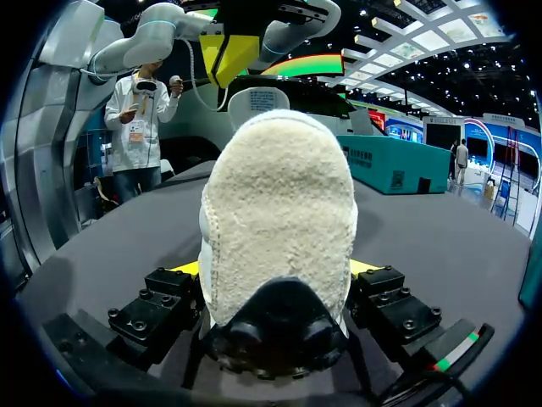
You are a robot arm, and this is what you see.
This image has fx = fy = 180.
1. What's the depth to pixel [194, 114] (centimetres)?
232.3 cm
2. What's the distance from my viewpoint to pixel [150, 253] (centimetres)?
16.4 cm
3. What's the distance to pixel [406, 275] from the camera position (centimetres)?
12.9 cm
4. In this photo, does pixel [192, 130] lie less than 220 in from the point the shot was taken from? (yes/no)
yes
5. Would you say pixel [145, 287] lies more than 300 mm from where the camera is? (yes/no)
no
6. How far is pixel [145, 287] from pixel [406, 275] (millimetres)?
248 mm
